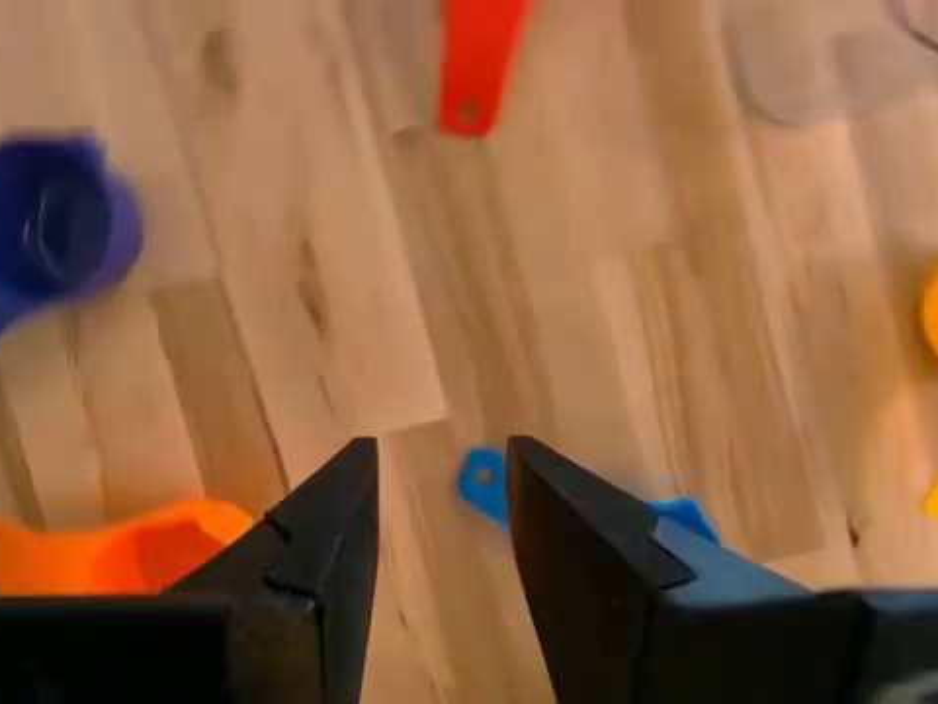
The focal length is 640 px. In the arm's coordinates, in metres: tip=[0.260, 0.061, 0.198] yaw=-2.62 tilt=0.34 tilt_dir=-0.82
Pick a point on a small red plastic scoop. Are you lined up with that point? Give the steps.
Small red plastic scoop: pixel (487, 55)
Where the gripper would land: (443, 378)
Gap right in the image ≈ 0.020 m
Gap up in the image ≈ 0.153 m
Image right, in the arm's axes = (cos(yaw), sin(yaw)) = (cos(-2.62), sin(-2.62)) = (-0.867, -0.498)
Image up, in the arm's axes = (-sin(yaw), cos(yaw)) = (0.498, -0.867)
Move = gap right * image right + gap up * image up = 0.020 * (-0.867, -0.498) + 0.153 * (0.498, -0.867) = (0.059, -0.143) m
Target = tip + move = (0.260, 0.061) + (0.059, -0.143) = (0.319, -0.082) m
Distance to move = sqrt(0.059^2 + (-0.143)^2) = 0.155 m
Lined up (within 0.02 m)? 0.155 >= 0.02, so no
